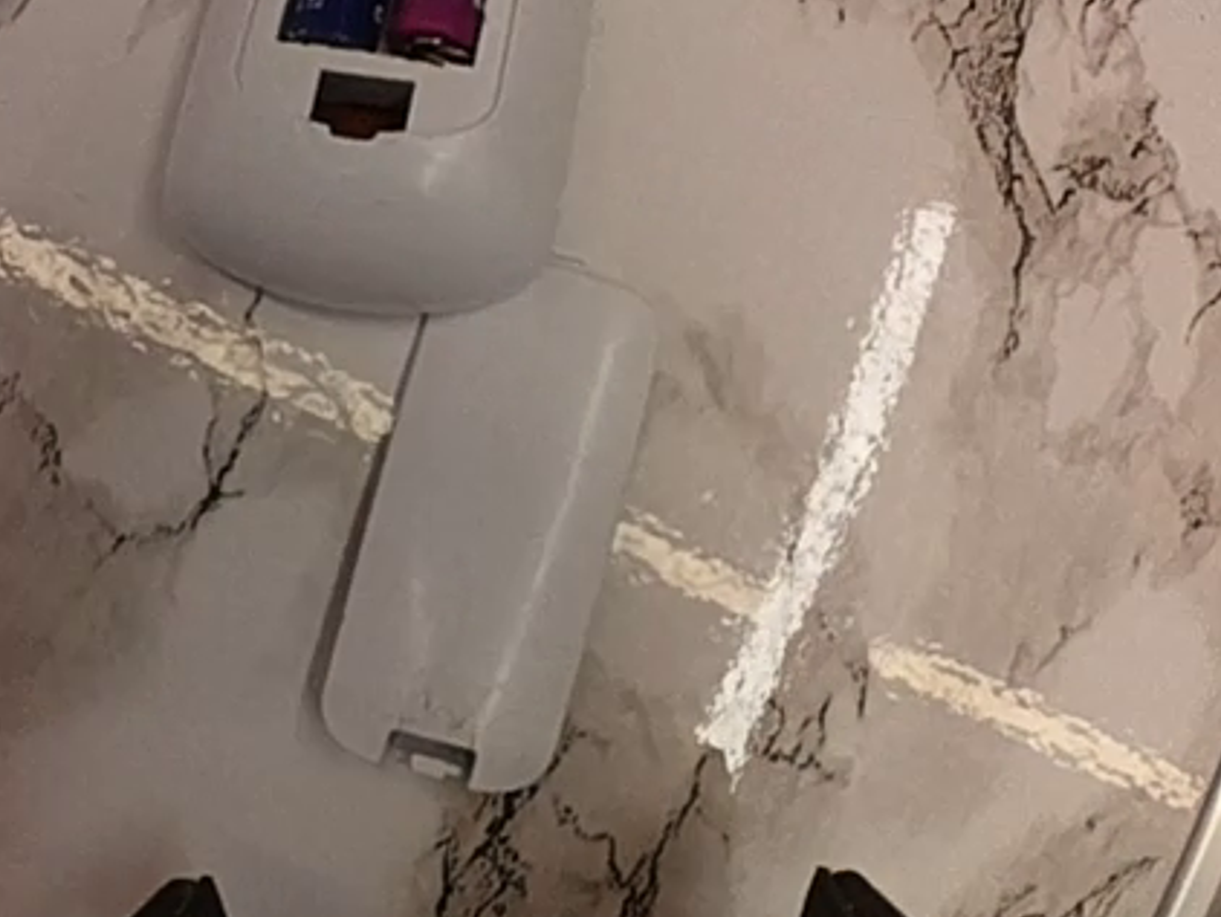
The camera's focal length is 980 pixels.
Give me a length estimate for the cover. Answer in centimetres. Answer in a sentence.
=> The physical length of the cover comes to roughly 6.1 cm.
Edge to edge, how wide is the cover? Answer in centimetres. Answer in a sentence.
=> The cover has a width of 2.8 cm.
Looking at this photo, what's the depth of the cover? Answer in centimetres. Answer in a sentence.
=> The cover sits 11.3 cm from the camera.
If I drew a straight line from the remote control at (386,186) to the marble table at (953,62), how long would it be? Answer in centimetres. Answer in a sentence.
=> As the crow flies, the remote control to the marble table is 8.6 cm.
